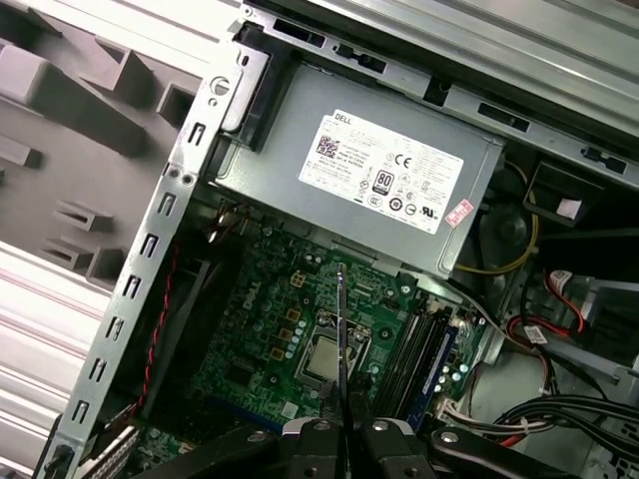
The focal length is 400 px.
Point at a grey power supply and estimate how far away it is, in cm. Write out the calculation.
Location: (370, 176)
Edge pixels: (274, 125), (475, 210)
Size in the image = sqrt((475 - 274)^2 + (210 - 125)^2) = 218 px
True size ≈ 11.5 cm
Depth = focal length * true size / size in the image = 400 * 11.5 / 218 = 21.1 cm
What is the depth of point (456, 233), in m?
0.206
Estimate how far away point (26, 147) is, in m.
0.351
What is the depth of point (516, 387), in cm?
36.2
